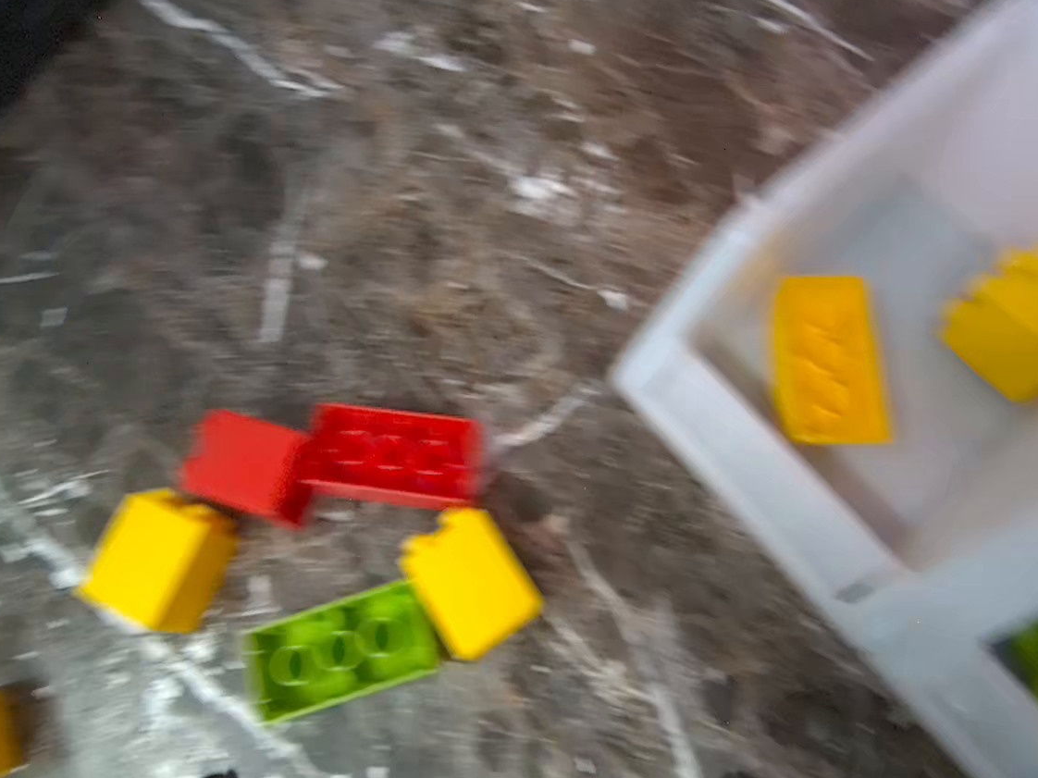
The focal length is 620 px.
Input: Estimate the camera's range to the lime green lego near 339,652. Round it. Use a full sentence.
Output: From where the picture was taken, the lime green lego near 339,652 is about 23 centimetres away.
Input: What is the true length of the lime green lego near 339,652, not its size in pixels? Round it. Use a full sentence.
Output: The true length of the lime green lego near 339,652, not its pixel size, is 7 centimetres.
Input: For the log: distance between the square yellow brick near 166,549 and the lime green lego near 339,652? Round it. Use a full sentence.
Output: The real-world distance between the square yellow brick near 166,549 and the lime green lego near 339,652 is approximately 7 centimetres.
